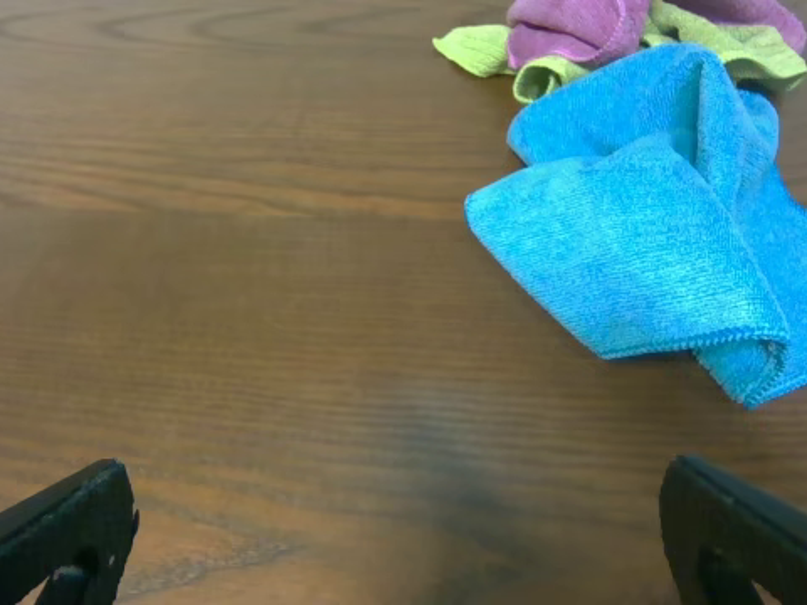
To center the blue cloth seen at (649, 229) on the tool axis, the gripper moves 111mm right and 2mm up.
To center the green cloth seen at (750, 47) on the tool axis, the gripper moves 234mm right and 75mm up.
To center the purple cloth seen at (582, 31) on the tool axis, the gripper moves 110mm right and 83mm up.
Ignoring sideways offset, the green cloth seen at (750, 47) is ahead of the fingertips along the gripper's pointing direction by 320mm.
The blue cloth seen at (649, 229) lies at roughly 233mm from the camera.
